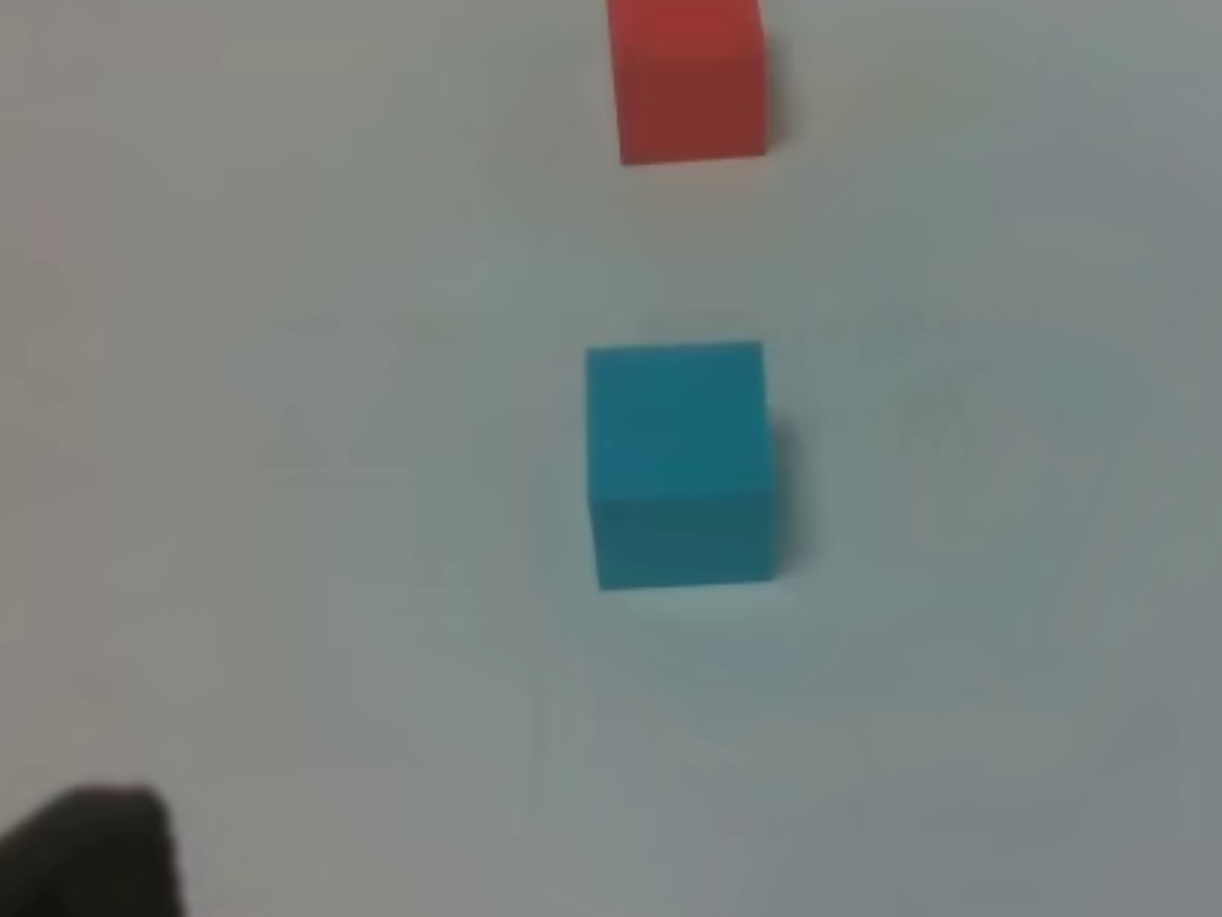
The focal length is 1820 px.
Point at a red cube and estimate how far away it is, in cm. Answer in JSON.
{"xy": [690, 52], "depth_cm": 48.3}
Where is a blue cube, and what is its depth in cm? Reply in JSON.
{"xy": [678, 459], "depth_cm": 39.8}
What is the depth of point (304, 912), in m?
0.379
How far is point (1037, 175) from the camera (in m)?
0.523
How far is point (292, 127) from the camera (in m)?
0.521
